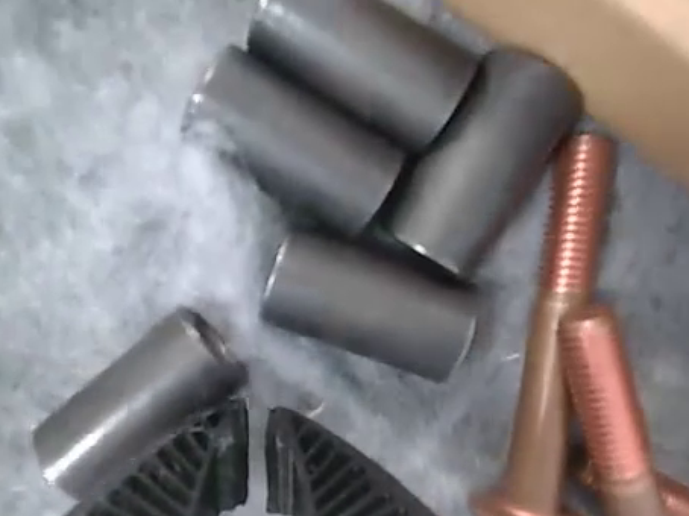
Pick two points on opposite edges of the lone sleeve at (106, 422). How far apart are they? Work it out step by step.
Physical span ≈ 4.0 cm
Endpoints: (41, 468), (222, 341)
Apparent span = sqrt((222 - 41)^2 + (468 - 341)^2) = 221 px
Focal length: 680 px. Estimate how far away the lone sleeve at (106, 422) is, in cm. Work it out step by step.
Depth = focal length * physical span / apparent span = 680 * 4.0 / 221 = 12.3 cm
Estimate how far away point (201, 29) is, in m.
0.13
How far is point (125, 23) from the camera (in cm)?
12.9
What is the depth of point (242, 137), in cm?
11.4
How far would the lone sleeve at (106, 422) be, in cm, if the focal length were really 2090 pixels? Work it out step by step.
Depth = focal length * physical span / apparent span = 2090 * 4.0 / 221 = 37.8 cm
